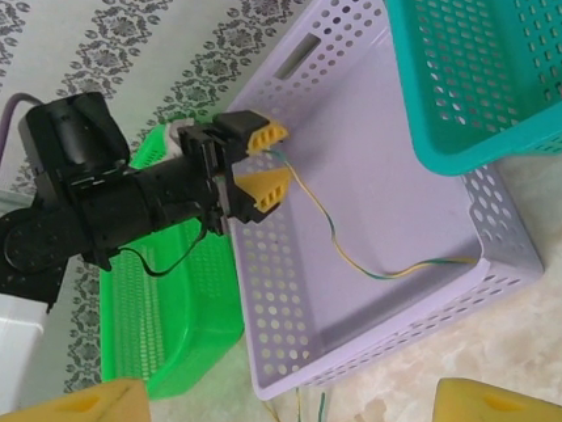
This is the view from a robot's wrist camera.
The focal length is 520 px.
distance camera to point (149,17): 625 mm
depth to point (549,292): 342 mm
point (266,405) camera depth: 566 mm
